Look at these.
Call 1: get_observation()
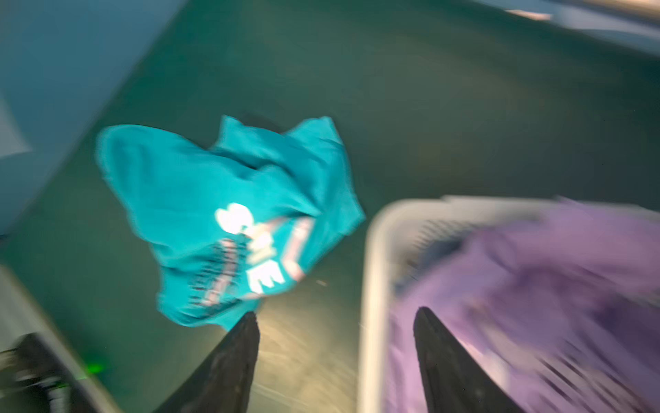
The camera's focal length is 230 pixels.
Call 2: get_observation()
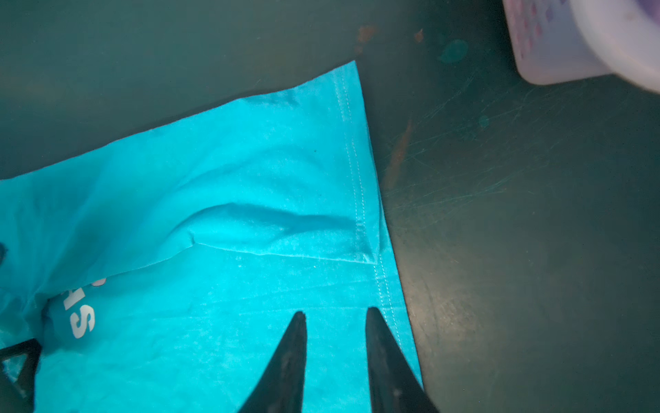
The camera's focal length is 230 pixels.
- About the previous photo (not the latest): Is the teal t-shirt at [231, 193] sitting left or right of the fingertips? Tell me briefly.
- Left, no doubt.
